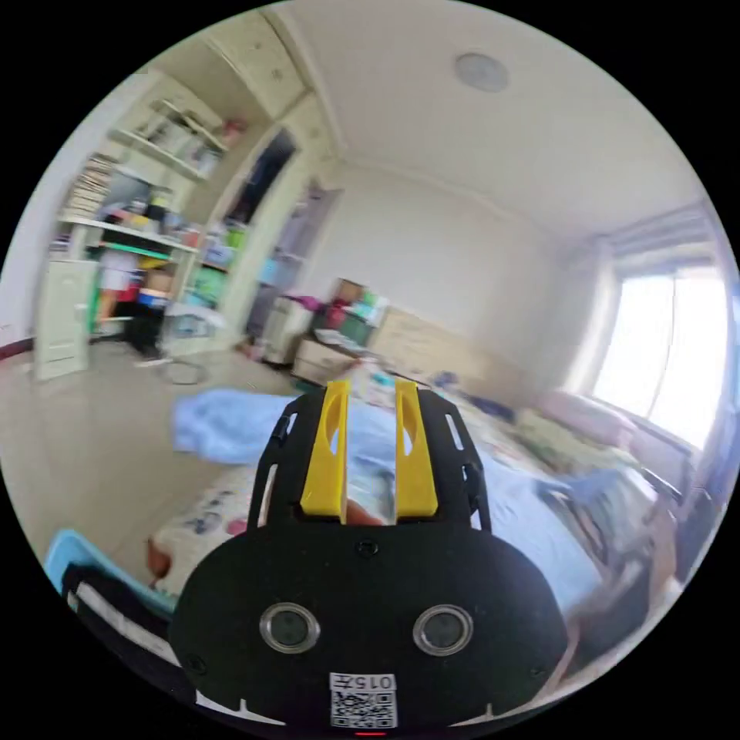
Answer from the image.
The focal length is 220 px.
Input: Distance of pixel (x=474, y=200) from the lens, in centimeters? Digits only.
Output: 354.9
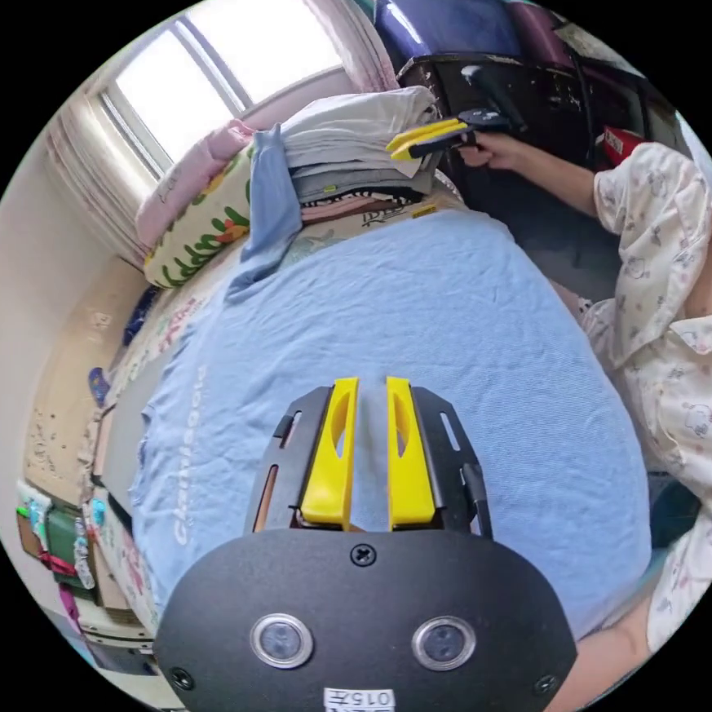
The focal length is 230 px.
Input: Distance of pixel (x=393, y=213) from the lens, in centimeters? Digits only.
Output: 66.1
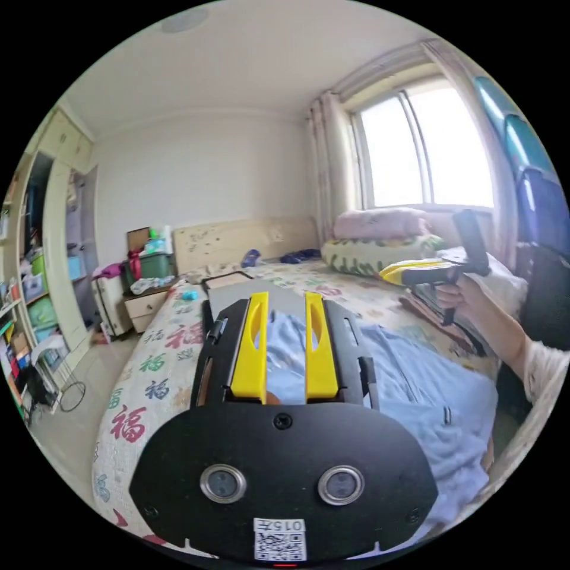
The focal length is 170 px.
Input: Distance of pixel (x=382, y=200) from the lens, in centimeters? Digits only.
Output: 276.8
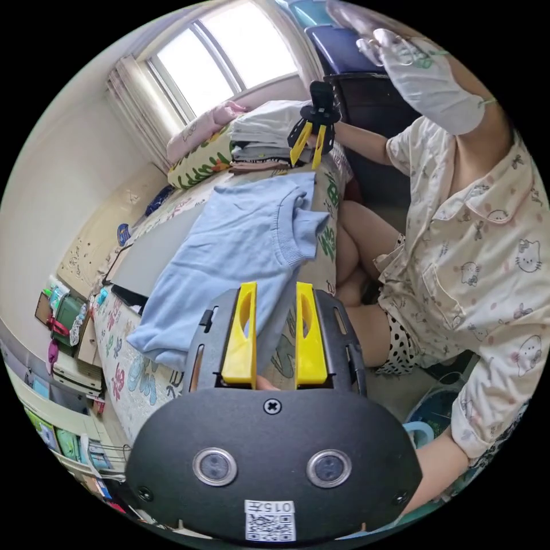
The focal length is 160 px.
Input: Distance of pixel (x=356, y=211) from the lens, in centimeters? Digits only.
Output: 96.0
